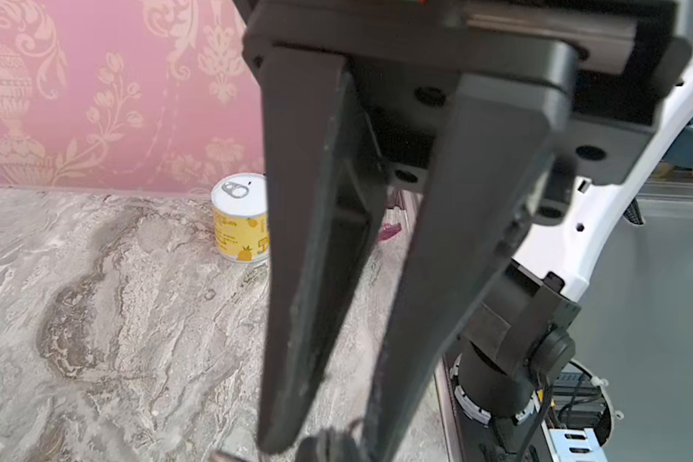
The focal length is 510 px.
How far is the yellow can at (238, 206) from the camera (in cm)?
53.9
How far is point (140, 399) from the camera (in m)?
0.43
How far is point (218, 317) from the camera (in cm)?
50.9
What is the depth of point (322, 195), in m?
0.11
